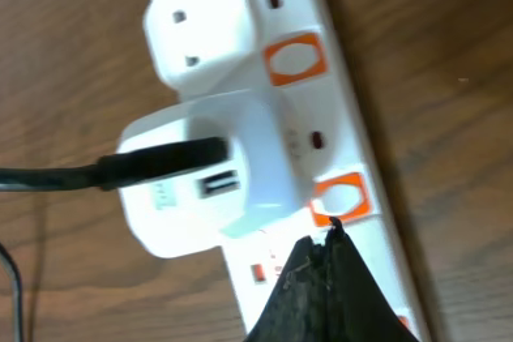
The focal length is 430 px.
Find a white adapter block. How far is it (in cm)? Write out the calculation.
Position in the image: (238, 25)
Edge pixels: (127, 213), (366, 138)
Size in the image = √((366 − 127)² + (213 − 138)²) = 250 px
Actual size ≈ 8.8 cm
Depth = focal length × actual size / size in the image = 430 × 8.8 / 250 = 15.1 cm
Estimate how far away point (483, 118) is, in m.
0.157
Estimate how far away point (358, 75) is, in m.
0.173
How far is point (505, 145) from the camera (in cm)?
15.5
